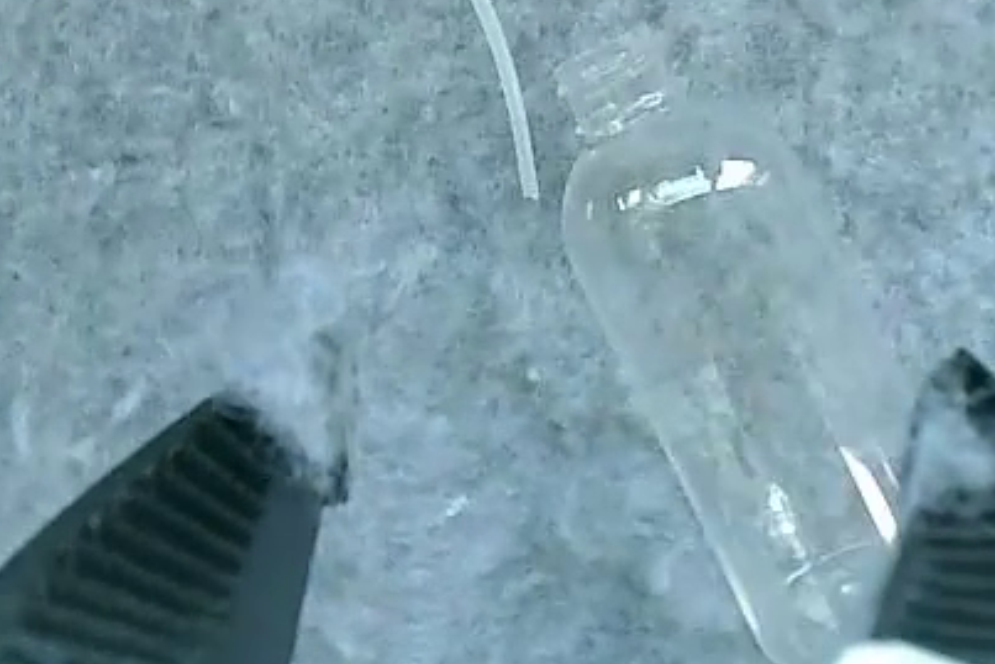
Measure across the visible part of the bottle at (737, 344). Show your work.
True size ~ 4.9 cm
Edge pixels: (630, 397), (854, 288)
Size in the image = sqrt((854 - 630)**2 + (397 - 288)**2) = 249 px
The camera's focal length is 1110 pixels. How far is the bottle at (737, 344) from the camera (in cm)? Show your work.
Distance = focal length * true size / size in the image = 1110 * 4.9 / 249 = 21.8 cm
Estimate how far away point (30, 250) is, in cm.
19.6
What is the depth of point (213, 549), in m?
0.100
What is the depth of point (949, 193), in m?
0.217
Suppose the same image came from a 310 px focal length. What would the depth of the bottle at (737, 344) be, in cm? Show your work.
Distance = focal length * true size / size in the image = 310 * 4.9 / 249 = 6.1 cm
